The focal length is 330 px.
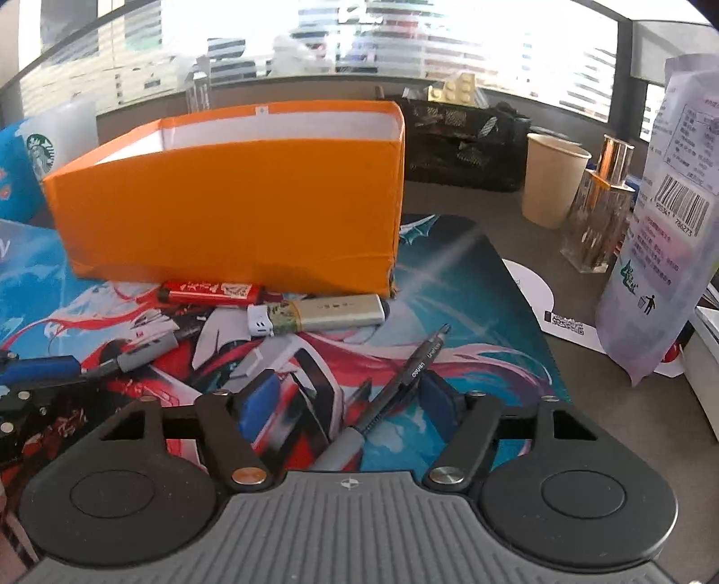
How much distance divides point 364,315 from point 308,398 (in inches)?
2.44

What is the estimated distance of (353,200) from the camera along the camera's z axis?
0.172m

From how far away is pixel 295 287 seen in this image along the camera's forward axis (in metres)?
0.214

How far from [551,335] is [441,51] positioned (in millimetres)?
423

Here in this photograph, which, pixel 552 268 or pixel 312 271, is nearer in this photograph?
pixel 312 271

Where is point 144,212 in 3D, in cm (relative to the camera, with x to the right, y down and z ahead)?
(-13.1, -5.5, 18.5)

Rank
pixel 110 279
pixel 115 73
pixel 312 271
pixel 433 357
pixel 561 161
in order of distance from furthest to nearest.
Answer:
pixel 115 73 → pixel 561 161 → pixel 110 279 → pixel 312 271 → pixel 433 357

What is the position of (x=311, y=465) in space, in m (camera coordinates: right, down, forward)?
(-0.015, 0.068, 0.123)

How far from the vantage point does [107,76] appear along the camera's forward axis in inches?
16.39

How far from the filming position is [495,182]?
38.6 cm

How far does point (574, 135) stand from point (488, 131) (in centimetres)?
20.4

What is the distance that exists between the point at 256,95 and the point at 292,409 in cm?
48.4

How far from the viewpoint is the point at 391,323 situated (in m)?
0.200

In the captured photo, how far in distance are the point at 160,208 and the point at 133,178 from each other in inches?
1.08

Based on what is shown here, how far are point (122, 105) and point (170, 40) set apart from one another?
6.56 inches

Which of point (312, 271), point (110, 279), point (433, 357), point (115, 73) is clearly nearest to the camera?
point (433, 357)

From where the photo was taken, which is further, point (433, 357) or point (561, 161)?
point (561, 161)

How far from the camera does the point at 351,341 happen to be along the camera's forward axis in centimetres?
18.9

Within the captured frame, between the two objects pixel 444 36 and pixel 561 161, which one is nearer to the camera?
pixel 561 161

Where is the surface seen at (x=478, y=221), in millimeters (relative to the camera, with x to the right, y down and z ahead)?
(133, -77, 315)

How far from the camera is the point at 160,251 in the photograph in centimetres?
20.4

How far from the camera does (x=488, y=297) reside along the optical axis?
0.717 feet

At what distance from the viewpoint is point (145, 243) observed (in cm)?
20.1
